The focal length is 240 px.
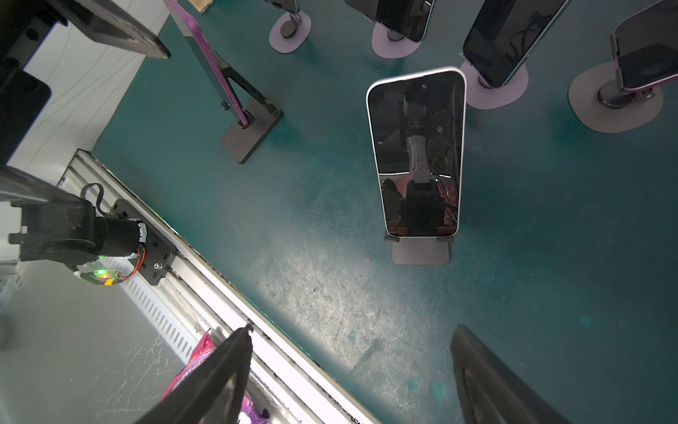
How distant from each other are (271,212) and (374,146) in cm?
24.1

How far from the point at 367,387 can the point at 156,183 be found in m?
0.511

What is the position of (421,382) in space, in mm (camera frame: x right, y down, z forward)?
(82, 196, 280)

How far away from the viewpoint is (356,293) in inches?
12.64

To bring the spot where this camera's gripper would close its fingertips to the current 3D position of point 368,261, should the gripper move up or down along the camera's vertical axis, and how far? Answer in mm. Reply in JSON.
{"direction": "down", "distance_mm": 23}

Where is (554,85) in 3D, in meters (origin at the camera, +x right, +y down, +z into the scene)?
(0.256, -0.140, 0.302)

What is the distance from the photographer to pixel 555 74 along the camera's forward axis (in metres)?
0.303

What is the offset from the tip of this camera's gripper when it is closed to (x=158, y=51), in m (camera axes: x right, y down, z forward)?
(-0.107, -0.130, 0.038)

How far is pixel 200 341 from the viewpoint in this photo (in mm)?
357

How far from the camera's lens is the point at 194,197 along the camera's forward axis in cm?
43.8

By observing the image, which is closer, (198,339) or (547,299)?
(547,299)

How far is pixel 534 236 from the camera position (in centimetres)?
27.7

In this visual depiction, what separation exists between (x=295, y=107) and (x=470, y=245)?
0.338 metres

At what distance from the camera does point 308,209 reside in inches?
14.43

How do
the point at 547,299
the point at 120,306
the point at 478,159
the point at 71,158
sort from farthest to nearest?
the point at 71,158, the point at 120,306, the point at 478,159, the point at 547,299

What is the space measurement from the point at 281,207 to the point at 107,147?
1.609 feet

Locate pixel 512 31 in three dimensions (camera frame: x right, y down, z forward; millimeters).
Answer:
(157, -158, 234)

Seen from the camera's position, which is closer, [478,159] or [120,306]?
[478,159]

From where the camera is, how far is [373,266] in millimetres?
322

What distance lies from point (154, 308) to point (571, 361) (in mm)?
592

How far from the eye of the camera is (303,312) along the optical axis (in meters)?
0.337

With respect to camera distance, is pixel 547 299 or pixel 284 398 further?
pixel 284 398

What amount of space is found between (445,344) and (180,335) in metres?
0.406

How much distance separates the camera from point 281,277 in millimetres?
358

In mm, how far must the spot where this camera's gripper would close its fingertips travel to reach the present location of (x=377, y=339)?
238

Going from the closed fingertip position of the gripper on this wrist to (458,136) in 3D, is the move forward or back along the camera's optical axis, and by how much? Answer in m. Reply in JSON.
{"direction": "forward", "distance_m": 0.092}

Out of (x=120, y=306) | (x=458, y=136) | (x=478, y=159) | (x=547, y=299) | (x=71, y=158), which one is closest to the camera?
(x=458, y=136)
